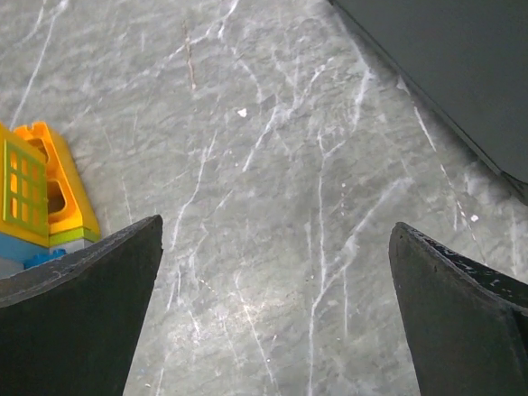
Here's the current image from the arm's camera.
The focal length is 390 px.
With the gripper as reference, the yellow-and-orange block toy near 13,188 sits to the left.
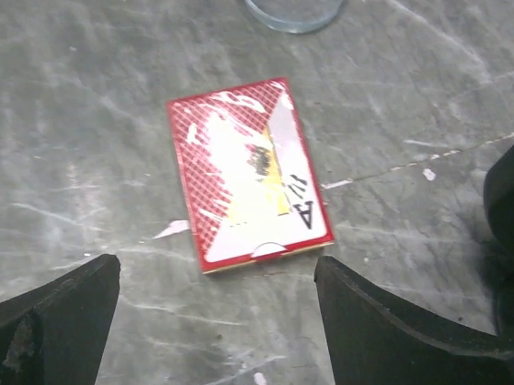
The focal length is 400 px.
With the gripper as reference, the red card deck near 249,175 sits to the right.
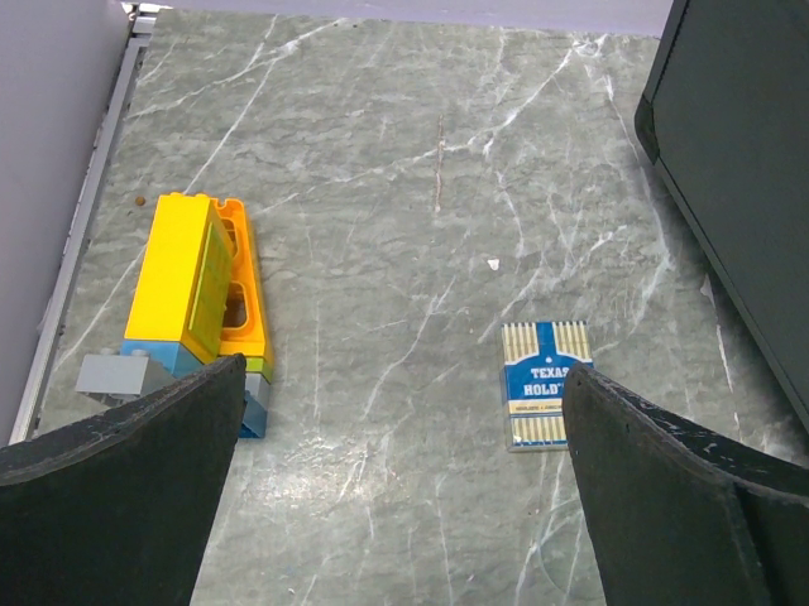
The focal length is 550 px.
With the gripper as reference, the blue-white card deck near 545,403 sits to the right.
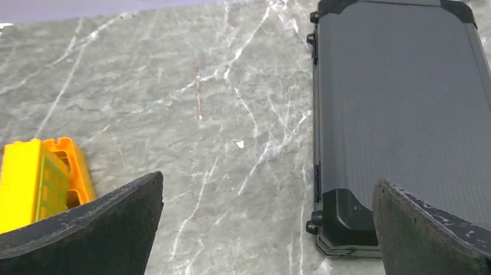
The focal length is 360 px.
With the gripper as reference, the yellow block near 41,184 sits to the left.
